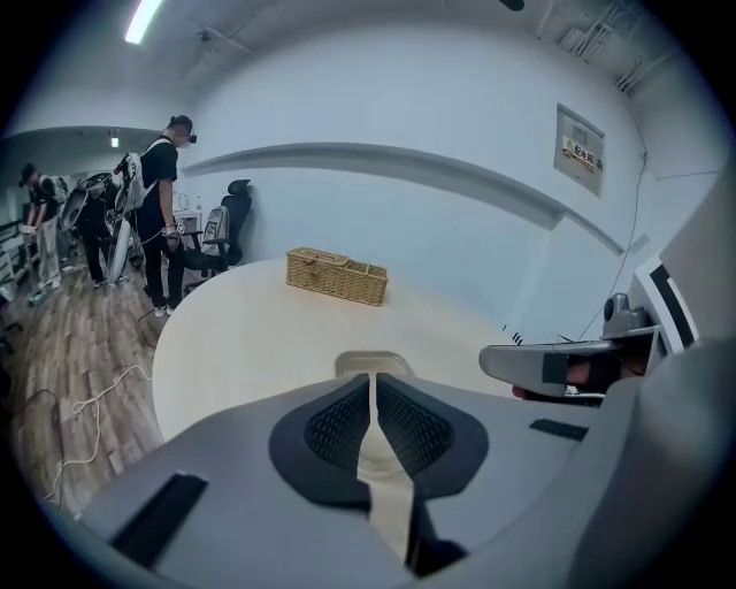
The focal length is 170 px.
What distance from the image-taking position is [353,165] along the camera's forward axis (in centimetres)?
107.2

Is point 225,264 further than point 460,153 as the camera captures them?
Yes

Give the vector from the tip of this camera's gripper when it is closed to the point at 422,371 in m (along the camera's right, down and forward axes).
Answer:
(0.090, 0.094, 0.189)

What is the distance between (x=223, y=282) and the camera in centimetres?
40.1

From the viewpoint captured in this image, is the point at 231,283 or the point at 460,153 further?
the point at 460,153

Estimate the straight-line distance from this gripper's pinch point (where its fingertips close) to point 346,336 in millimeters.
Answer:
245

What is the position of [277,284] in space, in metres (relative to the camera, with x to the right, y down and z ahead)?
(-0.271, -0.021, 0.474)

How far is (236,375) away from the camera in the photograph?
196 millimetres

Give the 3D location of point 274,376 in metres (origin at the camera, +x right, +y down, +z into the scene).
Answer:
(-0.139, 0.124, 0.219)

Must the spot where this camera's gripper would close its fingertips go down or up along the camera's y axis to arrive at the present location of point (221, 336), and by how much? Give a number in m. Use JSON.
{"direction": "down", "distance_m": 0.025}

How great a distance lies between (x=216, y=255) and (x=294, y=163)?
1.021 meters

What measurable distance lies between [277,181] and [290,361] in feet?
5.350

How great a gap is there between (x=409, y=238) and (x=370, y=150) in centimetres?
65.9

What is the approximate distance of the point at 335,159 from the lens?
1089 mm

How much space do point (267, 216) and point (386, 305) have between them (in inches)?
59.81

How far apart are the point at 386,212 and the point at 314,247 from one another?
0.643 meters

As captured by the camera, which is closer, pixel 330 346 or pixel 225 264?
pixel 330 346

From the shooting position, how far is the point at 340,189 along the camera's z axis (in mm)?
1152

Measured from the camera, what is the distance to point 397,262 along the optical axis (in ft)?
3.960

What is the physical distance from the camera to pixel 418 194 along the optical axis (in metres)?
1.029

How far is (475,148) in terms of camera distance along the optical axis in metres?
0.723

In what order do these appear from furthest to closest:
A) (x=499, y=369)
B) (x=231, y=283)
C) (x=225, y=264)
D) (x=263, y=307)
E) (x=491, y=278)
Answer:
(x=225, y=264)
(x=491, y=278)
(x=231, y=283)
(x=263, y=307)
(x=499, y=369)

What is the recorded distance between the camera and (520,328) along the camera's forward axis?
106.9 centimetres

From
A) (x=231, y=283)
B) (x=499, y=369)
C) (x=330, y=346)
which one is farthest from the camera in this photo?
(x=231, y=283)

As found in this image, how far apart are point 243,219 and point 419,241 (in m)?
1.526

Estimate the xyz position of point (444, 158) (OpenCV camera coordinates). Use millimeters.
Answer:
(432, -776, 812)

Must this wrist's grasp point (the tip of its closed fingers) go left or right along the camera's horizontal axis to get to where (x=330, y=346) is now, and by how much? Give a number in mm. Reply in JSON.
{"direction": "left", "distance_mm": 81}
